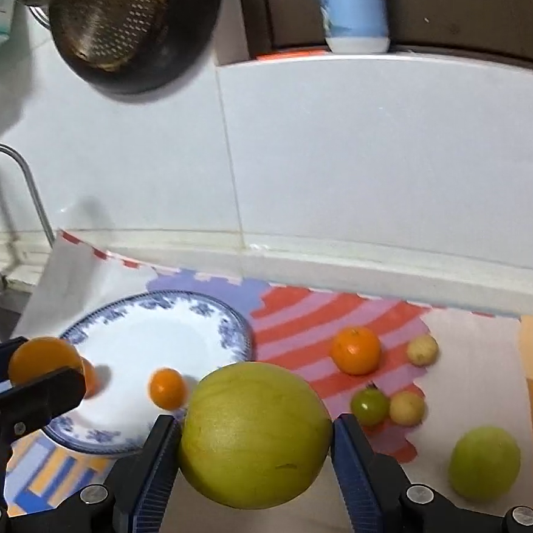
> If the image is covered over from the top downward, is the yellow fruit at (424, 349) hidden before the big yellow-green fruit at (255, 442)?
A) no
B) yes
B
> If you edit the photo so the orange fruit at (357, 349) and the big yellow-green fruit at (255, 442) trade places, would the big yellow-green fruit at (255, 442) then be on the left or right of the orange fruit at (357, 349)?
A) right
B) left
A
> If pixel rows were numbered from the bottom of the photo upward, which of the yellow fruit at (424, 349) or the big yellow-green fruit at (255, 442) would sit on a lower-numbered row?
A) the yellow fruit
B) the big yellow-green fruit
B
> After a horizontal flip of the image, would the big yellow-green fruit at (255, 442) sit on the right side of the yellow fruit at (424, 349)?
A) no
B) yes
B
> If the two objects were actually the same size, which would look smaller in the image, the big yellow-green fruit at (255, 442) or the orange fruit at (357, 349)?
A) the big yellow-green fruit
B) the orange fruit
B
